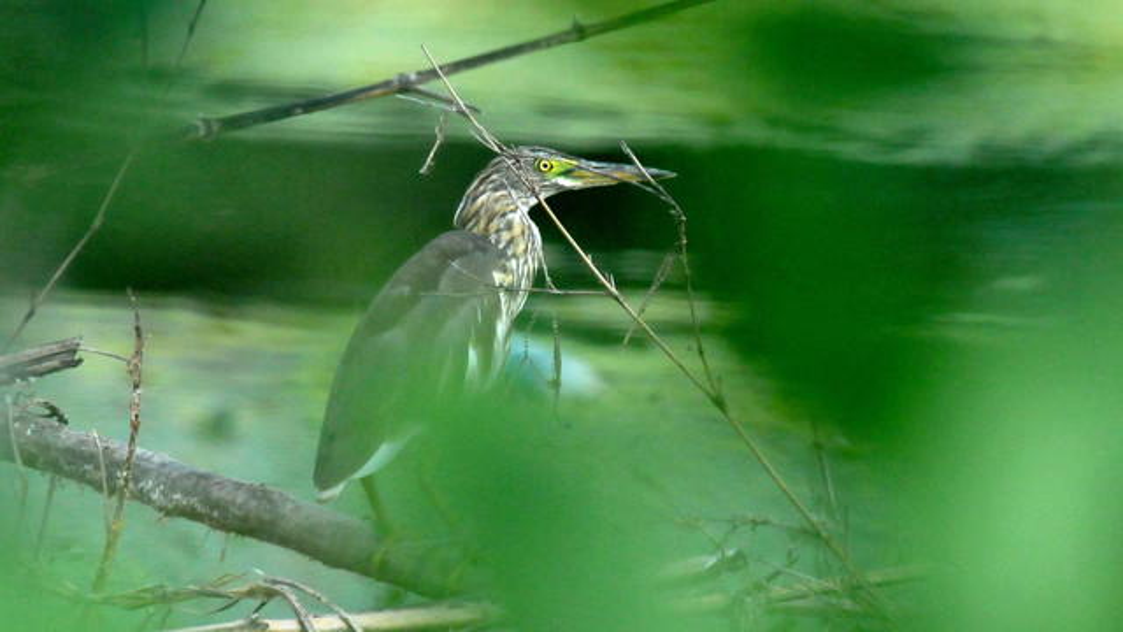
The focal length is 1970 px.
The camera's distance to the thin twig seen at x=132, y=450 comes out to 123.0 centimetres.
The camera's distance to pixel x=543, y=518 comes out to 90.4 centimetres.
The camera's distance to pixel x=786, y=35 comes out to 90.5 centimetres.
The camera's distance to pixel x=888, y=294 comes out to 89.8 centimetres.
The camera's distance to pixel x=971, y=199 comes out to 92.3 centimetres.
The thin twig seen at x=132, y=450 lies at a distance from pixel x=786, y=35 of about 53.7 centimetres.
